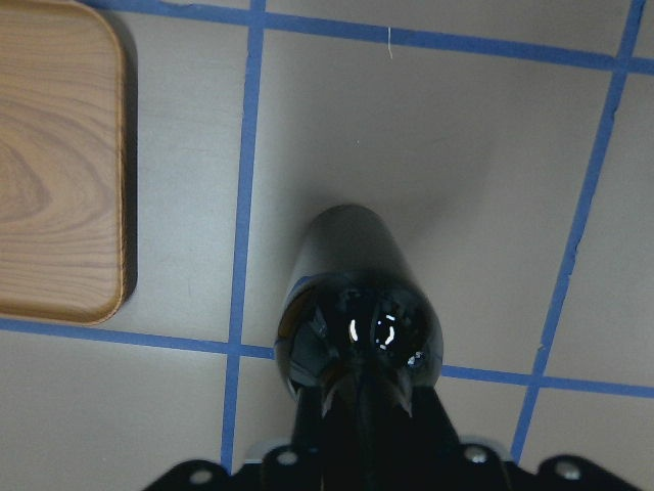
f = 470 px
Report the depth value at the bottle seen at (358, 275).
1: 0.303 meters
2: 0.198 meters
2
0.53 meters — is the tray seen at (57, 153) closer than that to the camera?
1: No
2: Yes
2
What is the distance between the camera and the surface at (453, 30)?
1: 0.503 meters
2: 0.307 meters
2
How far does the camera sit from the surface at (316, 436)?
1: 0.059 meters
2: 0.605 meters
3: 0.278 meters
4: 0.128 meters
4
Could you check which is nearer to the camera, the surface at (354, 362) or the surface at (521, 239)?
1: the surface at (354, 362)
2: the surface at (521, 239)
1
